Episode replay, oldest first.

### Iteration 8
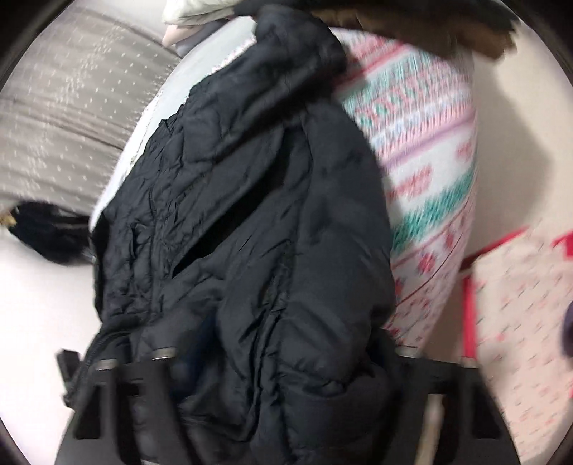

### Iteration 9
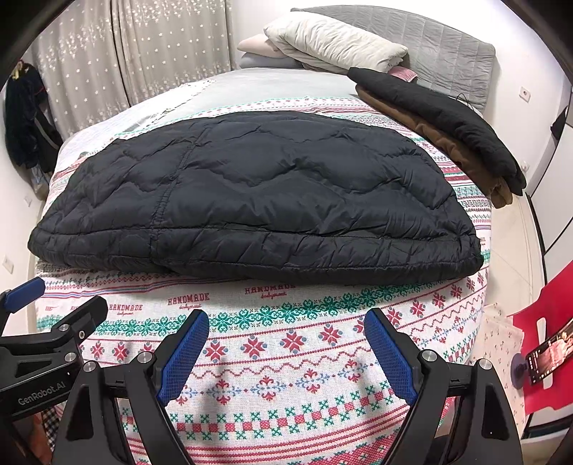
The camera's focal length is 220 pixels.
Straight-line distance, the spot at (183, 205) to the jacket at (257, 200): 60 millimetres.
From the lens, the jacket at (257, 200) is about 165 millimetres away.
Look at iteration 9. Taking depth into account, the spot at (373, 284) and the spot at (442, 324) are 87 millimetres apart.
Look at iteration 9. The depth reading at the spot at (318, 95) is 561 millimetres.
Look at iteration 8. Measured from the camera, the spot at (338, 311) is 77 millimetres away.
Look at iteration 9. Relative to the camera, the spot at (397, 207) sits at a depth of 177 millimetres.
